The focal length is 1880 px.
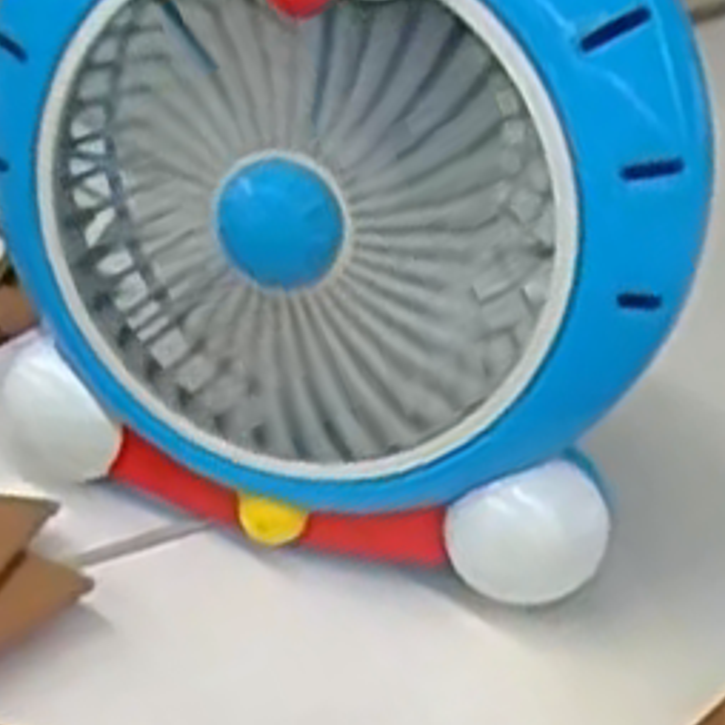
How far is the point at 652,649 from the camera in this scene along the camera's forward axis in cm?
68.3

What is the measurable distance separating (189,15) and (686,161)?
0.203 metres

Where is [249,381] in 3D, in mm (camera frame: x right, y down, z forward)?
(-43, 7, 710)

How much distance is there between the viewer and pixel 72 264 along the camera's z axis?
65.4 cm

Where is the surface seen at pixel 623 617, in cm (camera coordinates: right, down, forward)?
(9.5, 9.3, 69.2)

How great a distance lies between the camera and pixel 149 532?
68.2cm

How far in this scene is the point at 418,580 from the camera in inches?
26.29

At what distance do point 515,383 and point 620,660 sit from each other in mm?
118

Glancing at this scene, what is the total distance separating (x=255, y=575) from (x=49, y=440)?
95mm

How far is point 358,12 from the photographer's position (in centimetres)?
59.1

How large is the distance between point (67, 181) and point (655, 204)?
0.659 feet

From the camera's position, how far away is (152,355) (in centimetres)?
69.6

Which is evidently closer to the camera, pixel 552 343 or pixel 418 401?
pixel 552 343

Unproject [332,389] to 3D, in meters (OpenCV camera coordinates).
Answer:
(-0.011, 0.010, 0.709)

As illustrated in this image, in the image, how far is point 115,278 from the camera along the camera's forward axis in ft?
2.180

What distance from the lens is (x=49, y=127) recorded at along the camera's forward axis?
0.644 meters

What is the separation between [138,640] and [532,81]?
22.6cm

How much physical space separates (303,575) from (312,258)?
12.6 centimetres

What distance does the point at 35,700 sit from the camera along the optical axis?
23.48 inches
